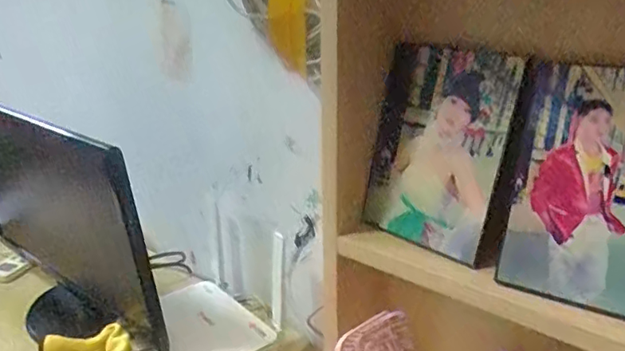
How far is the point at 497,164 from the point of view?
1.513ft

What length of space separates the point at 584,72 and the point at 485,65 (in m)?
0.08

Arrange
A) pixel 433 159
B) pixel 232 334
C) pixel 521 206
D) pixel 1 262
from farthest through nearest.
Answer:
pixel 1 262, pixel 232 334, pixel 433 159, pixel 521 206

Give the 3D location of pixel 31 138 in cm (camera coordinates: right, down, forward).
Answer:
(-52.7, -6.9, 103.6)

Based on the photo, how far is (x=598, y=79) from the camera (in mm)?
412

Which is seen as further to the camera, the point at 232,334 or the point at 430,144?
the point at 232,334

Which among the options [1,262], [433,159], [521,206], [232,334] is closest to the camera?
[521,206]

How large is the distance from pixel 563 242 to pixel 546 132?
0.09 meters

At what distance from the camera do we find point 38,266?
3.509ft

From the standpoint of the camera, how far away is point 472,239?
0.47m

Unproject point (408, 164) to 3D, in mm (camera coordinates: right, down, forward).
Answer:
(91, -10, 522)

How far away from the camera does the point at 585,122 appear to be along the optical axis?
1.364 feet

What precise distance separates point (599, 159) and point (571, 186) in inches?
1.09

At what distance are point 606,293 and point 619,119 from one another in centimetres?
12.8

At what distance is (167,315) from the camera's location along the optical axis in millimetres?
874

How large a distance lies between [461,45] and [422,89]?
0.05m

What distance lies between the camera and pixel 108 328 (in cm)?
82.9

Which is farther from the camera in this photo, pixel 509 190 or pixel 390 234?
pixel 390 234

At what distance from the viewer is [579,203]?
1.367ft

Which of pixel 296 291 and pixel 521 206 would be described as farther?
pixel 296 291

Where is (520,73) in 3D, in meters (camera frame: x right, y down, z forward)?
(0.168, -0.082, 0.445)

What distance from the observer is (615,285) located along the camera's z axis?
0.41 m

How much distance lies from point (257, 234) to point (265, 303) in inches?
4.95
